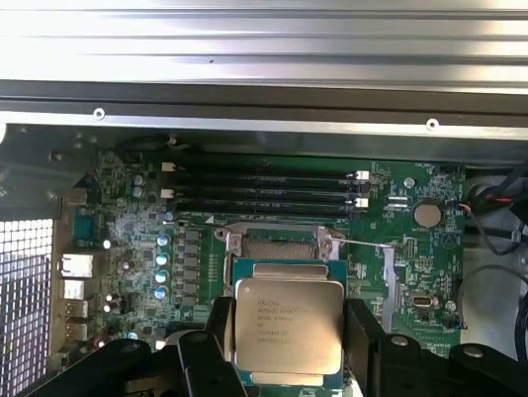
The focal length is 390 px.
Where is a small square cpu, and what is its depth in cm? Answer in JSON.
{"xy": [286, 327], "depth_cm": 13.6}
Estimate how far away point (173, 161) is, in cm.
30.5
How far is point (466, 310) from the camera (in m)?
0.309
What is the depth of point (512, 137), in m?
0.156
